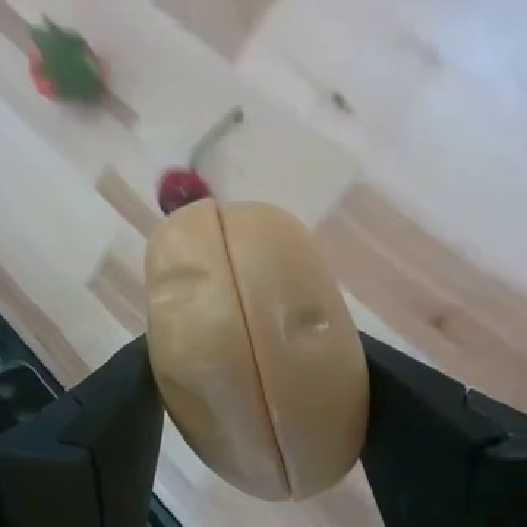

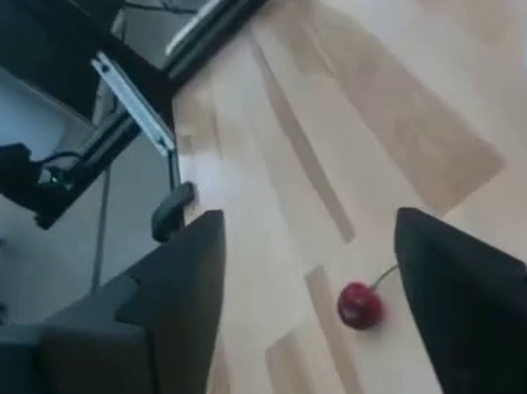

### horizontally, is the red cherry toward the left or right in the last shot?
right

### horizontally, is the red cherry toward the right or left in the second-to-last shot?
left

